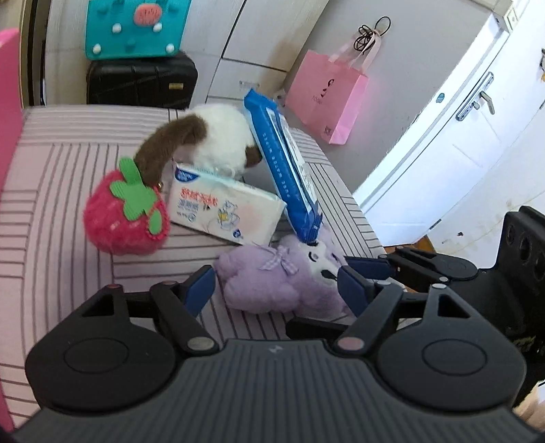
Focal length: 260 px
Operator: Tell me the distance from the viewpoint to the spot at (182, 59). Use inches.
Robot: Roughly 25.9 in
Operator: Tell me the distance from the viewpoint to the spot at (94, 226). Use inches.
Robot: Roughly 5.1 in
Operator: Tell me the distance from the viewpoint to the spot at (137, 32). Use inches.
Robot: Roughly 19.1 in
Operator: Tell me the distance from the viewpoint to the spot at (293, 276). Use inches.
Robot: Roughly 6.6 in
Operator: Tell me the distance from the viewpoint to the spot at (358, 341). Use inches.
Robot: Roughly 2.5 in
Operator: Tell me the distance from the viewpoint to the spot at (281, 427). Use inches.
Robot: Roughly 1.4 in
